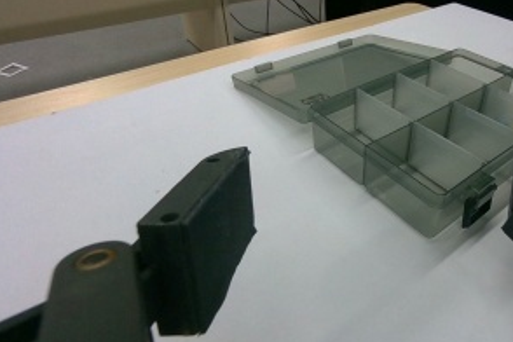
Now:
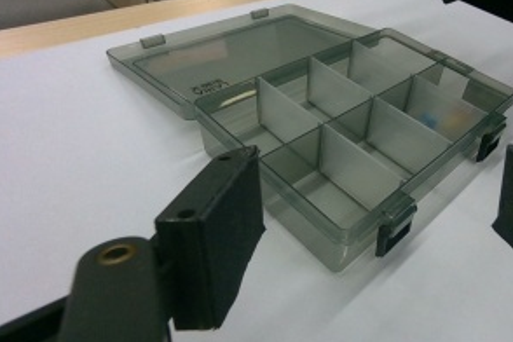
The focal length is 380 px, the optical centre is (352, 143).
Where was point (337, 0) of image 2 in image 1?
[409, 29]
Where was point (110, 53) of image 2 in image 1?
[235, 76]
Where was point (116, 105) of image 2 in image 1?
[242, 115]
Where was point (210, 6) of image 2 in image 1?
[300, 40]
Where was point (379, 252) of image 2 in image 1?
[465, 223]
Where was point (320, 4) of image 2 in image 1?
[394, 33]
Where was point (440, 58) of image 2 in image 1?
[508, 71]
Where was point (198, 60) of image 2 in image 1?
[300, 80]
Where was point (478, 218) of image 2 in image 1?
out of view
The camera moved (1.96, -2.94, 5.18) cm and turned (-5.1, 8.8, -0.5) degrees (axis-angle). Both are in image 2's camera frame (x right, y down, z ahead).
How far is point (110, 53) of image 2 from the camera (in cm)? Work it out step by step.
In image 1: (235, 76)
Lens distortion: small
Corrected for the turn = (235, 76) rotated by (5.1, -8.8, 0.5) degrees = (165, 34)
Parallax in x = 165 − 110 = 55 px
Pixels from centre = 165 − 352 = -187 px
Depth = (focal length × move right − pixels from centre × move ahead) ÷ parallax = (380 × 1.96 − (-187) × 5.18) ÷ 55 = (744.8 − (-968.66)) ÷ 55 = 1713.46 ÷ 55 = 31.2 cm
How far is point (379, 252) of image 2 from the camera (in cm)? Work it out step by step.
In image 1: (465, 223)
Lens distortion: small
Corrected for the turn = (465, 223) rotated by (5.1, -8.8, 0.5) degrees = (402, 187)
Parallax in y = 187 − 252 = -65 px
Pixels from centre = 187 − 143 = 44 px
Depth = (focal length × move down − pixels from centre × move ahead) ÷ parallax = (380 × (-2.94) − 44 × 5.18) ÷ (-65) = (-1117.2 − 227.92) ÷ (-65) = -1345.12 ÷ (-65) = 20.7 cm
